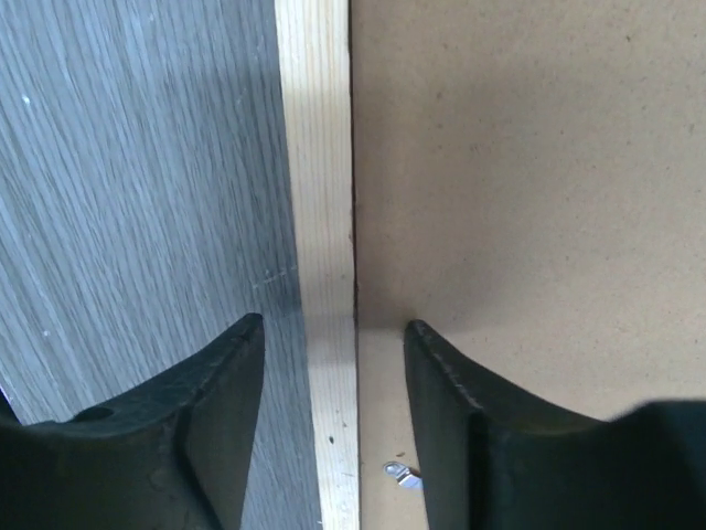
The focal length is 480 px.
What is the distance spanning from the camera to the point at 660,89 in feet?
0.395

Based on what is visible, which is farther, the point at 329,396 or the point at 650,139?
the point at 329,396

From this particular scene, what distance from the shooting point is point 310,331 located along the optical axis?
13.7 cm

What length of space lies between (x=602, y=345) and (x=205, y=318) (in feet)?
0.440

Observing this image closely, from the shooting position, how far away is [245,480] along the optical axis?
119 millimetres

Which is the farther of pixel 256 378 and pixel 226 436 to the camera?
pixel 256 378

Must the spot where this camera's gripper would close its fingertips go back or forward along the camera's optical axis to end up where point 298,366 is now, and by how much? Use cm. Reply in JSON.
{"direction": "forward", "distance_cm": 1.9}

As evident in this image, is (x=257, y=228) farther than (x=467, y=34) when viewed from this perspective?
Yes

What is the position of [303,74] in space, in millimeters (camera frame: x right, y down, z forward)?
(-10, -40, 100)

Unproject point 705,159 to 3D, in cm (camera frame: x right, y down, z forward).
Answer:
(9.6, -2.9, 13.1)

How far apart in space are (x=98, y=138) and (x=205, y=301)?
57 mm

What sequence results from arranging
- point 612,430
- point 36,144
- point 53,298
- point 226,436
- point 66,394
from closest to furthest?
point 612,430 < point 226,436 < point 36,144 < point 53,298 < point 66,394

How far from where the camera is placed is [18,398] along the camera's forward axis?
167 mm

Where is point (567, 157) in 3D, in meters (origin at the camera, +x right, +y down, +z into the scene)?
(0.057, -0.029, 0.128)

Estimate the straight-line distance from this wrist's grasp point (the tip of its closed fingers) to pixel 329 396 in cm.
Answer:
2.2

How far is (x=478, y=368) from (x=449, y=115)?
6.2cm

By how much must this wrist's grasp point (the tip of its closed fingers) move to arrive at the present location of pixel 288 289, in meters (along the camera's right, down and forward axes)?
(-0.014, -0.012, 0.003)

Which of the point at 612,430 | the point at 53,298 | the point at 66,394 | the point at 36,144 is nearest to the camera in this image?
the point at 612,430

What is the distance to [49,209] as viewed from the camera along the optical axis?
5.19 inches

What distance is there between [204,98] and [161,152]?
1.9 centimetres

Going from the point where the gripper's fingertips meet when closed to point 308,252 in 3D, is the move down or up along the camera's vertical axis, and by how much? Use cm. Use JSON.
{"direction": "up", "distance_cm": 2.3}

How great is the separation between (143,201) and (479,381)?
101mm

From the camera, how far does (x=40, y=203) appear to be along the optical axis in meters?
0.131

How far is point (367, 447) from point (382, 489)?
0.092 feet

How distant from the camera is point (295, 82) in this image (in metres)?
0.101

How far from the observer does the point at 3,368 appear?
0.160m

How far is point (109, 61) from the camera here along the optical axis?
114 mm
